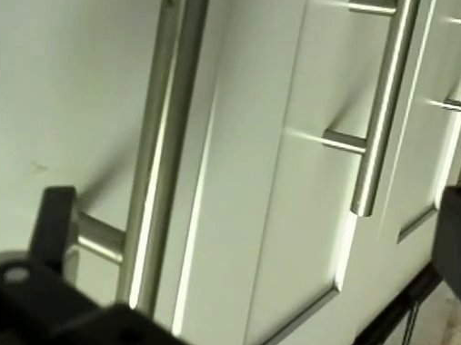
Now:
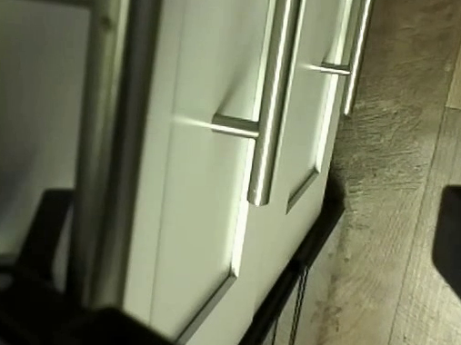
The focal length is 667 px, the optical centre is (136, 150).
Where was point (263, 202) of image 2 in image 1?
[366, 214]
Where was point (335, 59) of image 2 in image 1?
out of view
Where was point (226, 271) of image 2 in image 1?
[329, 285]
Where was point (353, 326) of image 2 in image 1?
out of view
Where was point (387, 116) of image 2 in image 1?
out of view
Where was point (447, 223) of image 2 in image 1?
on the gripper
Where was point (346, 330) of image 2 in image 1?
out of view
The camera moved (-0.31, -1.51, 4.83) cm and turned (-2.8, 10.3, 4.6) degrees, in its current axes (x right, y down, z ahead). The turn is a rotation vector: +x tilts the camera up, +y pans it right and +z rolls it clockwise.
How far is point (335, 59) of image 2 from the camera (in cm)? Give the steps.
Match in image 1: out of view, so can't triangulate
Estimated depth ≈ 65.5 cm
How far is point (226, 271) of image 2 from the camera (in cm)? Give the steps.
Match in image 1: (329, 285)
Lens distortion: small
With the camera's turn undone = (329, 285) rotated by (2.8, -10.3, -4.6) degrees = (212, 237)
Disparity in y = 237 - 271 = -34 px
Pixels from centre = 237 - 150 = 87 px
Depth = (focal length · move down - pixels from centre · move ahead) / disparity = (667 · (-1.51) - 87 · 4.83) / (-34) = (-1007.17 - 420.21) / (-34) = -1427.38 / (-34) = 42.0 cm
